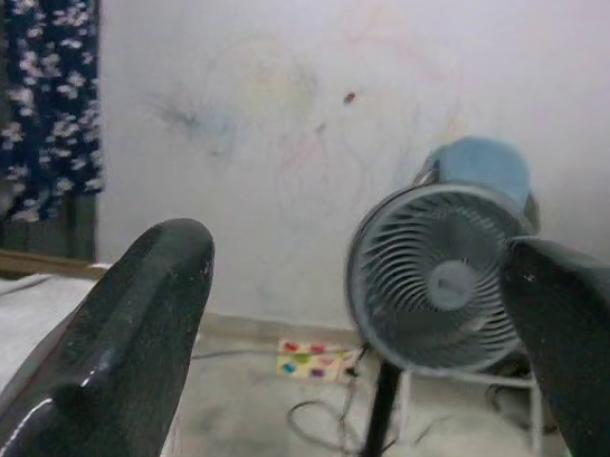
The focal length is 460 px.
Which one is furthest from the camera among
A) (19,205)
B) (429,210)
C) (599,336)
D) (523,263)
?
(19,205)

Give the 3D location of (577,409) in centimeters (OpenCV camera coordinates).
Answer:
(4.5, 3.0, 7.2)

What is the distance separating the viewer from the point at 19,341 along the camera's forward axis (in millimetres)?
273

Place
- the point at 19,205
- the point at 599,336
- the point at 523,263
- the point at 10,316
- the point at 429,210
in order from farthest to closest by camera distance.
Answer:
the point at 19,205 > the point at 429,210 > the point at 10,316 > the point at 523,263 > the point at 599,336

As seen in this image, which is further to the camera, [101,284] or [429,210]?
[429,210]

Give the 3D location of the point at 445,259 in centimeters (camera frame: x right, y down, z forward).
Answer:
(18.1, 4.0, 57.6)

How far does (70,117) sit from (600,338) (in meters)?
1.183

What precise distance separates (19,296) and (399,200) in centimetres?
40.5

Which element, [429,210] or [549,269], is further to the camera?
[429,210]

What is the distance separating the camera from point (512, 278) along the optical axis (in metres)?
0.095

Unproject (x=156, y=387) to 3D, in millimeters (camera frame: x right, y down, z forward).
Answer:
(-23, 24, 72)

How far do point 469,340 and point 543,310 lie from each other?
555 mm

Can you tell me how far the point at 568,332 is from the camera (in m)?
0.073

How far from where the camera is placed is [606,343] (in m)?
0.064

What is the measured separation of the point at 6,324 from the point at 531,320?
11.59 inches

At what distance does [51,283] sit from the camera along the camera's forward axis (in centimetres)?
34.5

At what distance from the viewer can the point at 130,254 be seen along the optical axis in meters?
0.080

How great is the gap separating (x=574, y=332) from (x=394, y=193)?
0.517 meters

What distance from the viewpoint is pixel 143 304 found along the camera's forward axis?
67 millimetres

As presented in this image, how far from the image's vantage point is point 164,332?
0.240ft

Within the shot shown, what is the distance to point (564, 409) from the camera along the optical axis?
0.076 metres

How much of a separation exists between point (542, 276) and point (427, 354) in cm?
54.8

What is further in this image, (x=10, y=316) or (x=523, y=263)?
(x=10, y=316)
